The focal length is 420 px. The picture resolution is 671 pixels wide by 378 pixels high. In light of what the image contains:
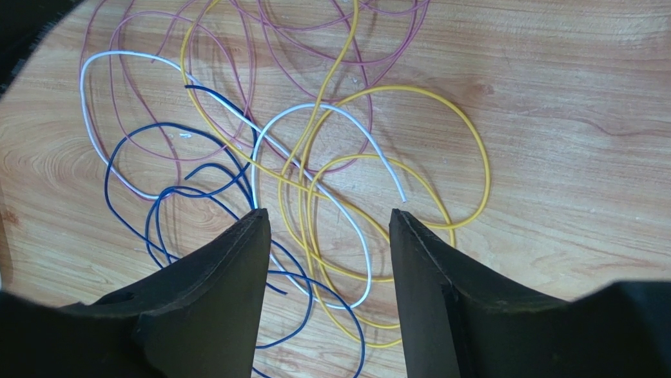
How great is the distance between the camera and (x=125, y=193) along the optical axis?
0.289m

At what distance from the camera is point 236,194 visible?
0.260 m

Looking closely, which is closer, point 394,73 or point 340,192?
point 394,73

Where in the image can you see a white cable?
(116,53)

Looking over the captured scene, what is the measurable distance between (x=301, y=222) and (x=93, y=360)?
20.3cm

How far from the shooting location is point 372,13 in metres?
0.202

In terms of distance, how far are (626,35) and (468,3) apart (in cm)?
6.7

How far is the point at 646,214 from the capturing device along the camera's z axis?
19.5cm

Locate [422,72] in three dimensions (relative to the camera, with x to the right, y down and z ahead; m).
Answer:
(0.043, -0.058, 0.204)

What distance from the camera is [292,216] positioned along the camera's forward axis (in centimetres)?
25.4

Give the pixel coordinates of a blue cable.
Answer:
[171, 189]

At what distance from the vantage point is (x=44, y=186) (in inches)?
12.31

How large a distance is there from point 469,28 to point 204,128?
0.160 meters

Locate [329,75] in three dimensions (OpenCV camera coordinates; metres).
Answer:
(-0.003, -0.057, 0.208)

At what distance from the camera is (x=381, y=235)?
0.240 m

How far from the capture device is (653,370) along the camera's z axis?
3.2 cm

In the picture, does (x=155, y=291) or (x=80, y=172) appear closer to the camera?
(x=155, y=291)

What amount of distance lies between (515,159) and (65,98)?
0.944ft

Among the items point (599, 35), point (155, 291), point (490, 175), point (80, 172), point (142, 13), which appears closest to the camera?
point (155, 291)
